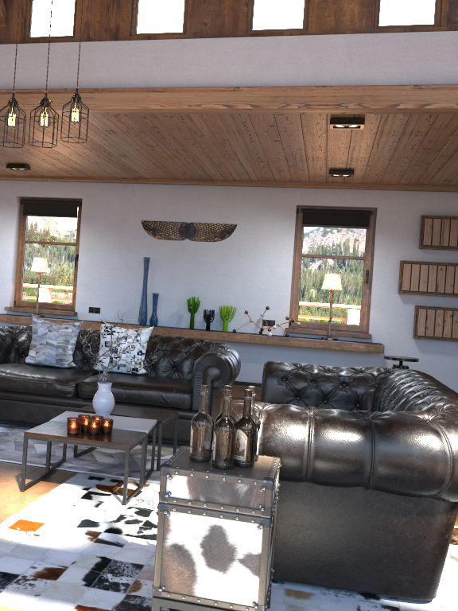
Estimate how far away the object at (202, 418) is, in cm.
268.2
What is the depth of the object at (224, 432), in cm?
259.5
